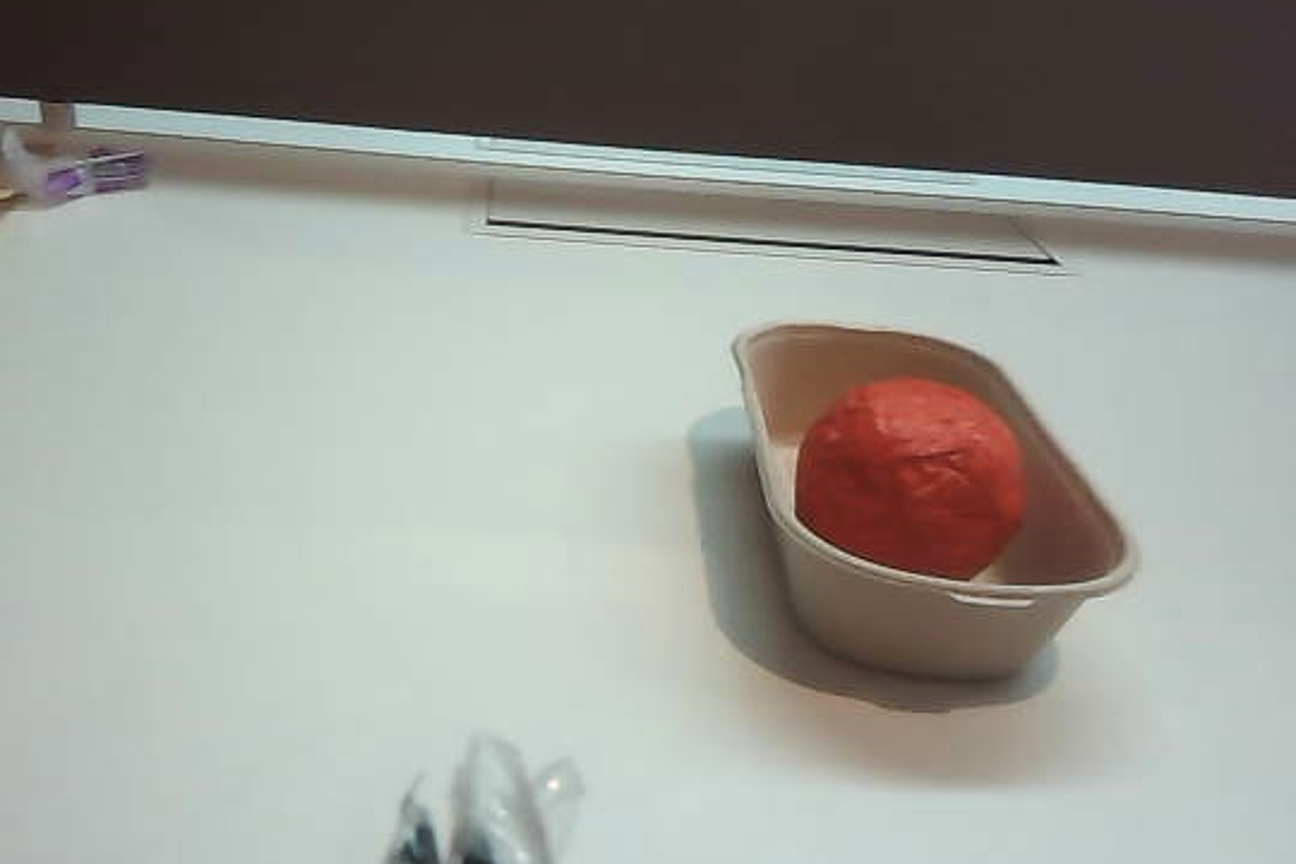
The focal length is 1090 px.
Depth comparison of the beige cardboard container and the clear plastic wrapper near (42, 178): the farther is the clear plastic wrapper.
